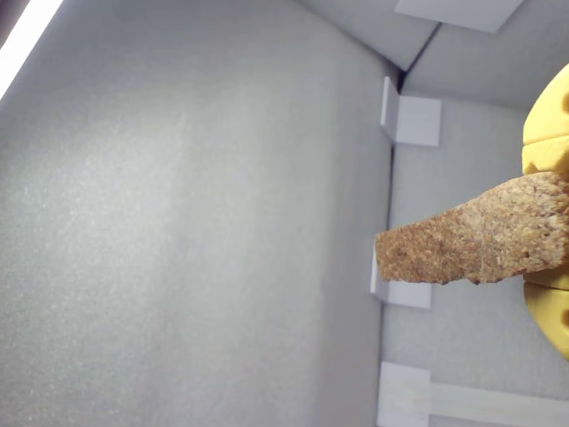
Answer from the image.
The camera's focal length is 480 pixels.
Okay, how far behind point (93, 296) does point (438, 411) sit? about 23.8 cm
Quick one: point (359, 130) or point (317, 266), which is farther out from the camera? point (359, 130)
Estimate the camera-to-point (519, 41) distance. about 59.2 cm
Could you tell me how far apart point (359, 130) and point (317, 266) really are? about 19.7 cm
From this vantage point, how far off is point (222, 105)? about 45.4 cm
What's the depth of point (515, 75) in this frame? about 64.9 cm
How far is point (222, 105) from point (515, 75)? about 41.2 cm
